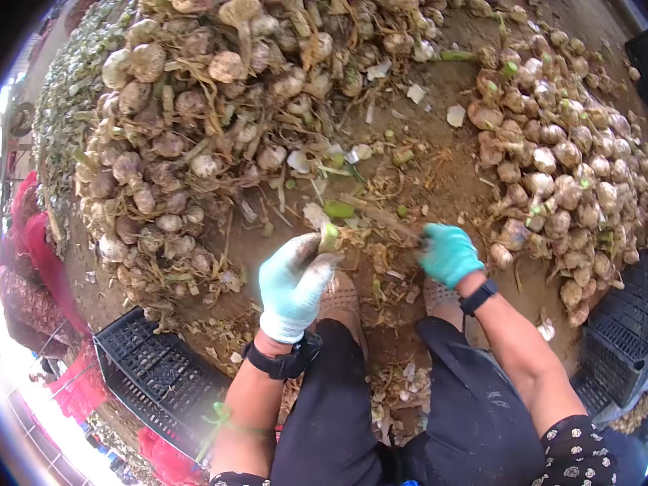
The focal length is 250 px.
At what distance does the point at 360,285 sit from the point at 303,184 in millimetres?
220

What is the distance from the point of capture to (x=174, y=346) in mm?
588

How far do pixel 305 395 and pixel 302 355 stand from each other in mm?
54

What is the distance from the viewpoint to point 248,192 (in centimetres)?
45.8

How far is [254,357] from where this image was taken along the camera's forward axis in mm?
252

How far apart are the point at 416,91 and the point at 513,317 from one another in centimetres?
39.1

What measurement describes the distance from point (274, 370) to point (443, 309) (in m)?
0.32

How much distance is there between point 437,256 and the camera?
0.30 metres

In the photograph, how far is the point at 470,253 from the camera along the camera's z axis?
29.1cm

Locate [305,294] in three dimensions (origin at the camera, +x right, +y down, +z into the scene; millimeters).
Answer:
(-18, 48, 230)

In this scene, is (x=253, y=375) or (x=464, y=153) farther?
(x=464, y=153)

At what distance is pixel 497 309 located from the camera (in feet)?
0.80

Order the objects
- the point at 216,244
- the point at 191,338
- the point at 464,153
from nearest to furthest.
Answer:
1. the point at 464,153
2. the point at 216,244
3. the point at 191,338

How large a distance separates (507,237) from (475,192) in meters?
0.11

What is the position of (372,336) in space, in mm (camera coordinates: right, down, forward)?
(95, 192, 477)

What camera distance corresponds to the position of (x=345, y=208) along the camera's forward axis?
1.417 ft

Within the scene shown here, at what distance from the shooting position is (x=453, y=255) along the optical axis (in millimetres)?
291

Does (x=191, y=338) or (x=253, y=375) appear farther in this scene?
(x=191, y=338)

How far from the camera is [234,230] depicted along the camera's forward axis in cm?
49.1

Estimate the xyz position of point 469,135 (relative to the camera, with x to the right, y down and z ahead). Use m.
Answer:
(0.259, -0.199, 0.364)

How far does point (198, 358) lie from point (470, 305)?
71.3 cm

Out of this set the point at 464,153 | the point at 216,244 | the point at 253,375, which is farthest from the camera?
the point at 216,244

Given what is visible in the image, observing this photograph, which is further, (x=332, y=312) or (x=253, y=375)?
(x=332, y=312)
